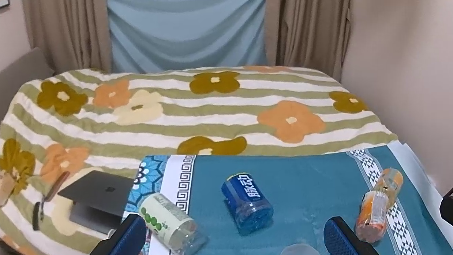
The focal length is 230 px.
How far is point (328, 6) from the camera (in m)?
1.216
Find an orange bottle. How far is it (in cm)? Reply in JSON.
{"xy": [371, 219], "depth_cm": 32.7}
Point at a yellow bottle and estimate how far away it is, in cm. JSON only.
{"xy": [389, 183], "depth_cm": 38.2}
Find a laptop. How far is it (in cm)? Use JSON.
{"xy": [97, 199], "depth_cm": 54.4}
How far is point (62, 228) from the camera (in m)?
0.541
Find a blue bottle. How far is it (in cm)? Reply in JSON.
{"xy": [247, 204], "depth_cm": 35.3}
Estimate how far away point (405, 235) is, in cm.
34.9
